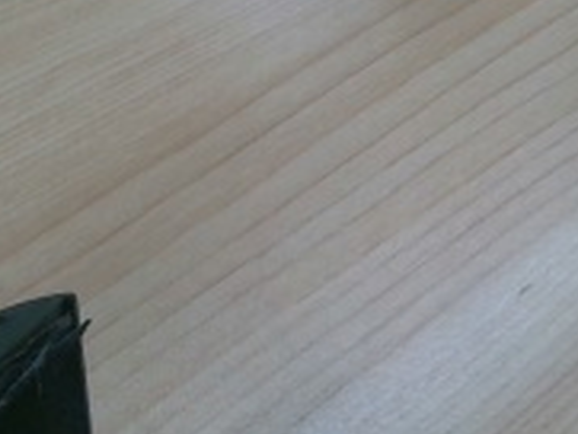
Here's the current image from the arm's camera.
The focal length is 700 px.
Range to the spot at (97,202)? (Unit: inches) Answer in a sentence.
The spot at (97,202) has a depth from the camera of 6.7 inches.
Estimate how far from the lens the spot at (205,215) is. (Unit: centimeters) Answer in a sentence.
Relative to the camera, the spot at (205,215) sits at a depth of 16.7 centimeters.
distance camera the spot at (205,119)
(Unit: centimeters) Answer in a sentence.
Relative to the camera, the spot at (205,119) sits at a depth of 18.2 centimeters.
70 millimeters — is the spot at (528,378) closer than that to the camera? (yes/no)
No
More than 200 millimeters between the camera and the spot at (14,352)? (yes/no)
No
